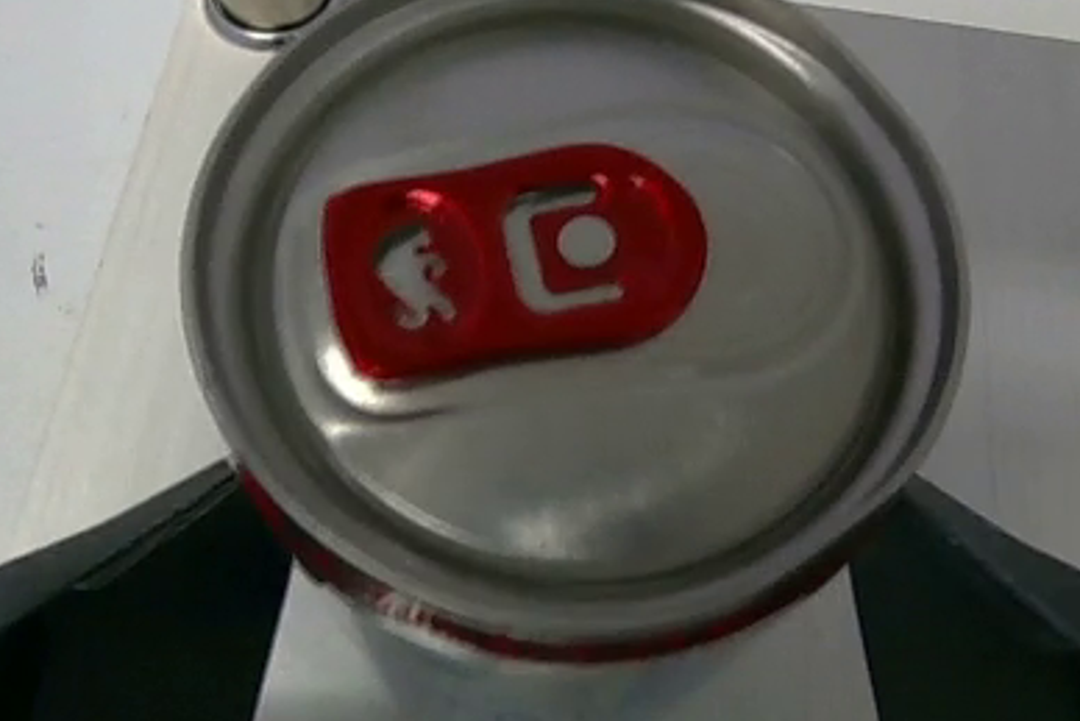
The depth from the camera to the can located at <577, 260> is 11.3 centimeters.
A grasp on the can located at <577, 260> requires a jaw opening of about 8.1 centimeters.
